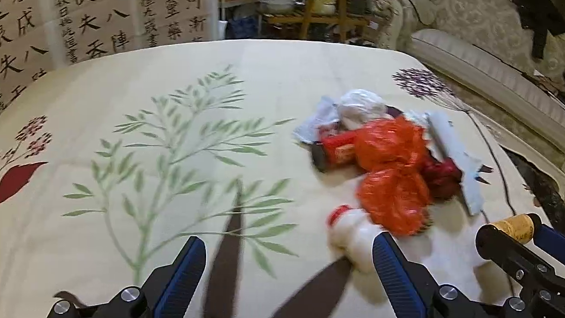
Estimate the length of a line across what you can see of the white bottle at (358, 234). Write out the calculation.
Real span ≈ 2.2 cm
Edge pixels: (344, 250), (371, 222)
Apparent span = √((371 - 344)² + (250 - 222)²) = 39 px
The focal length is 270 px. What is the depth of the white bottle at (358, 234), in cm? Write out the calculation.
Distance from the camera = focal length · real span / apparent span = 270 · 2.2 / 39 = 15.2 cm
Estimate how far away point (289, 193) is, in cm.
18.3
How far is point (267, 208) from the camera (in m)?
0.17
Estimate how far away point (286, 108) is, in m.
0.26
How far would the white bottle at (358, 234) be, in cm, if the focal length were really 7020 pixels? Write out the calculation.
Distance from the camera = focal length · real span / apparent span = 7020 · 2.2 / 39 = 396.0 cm
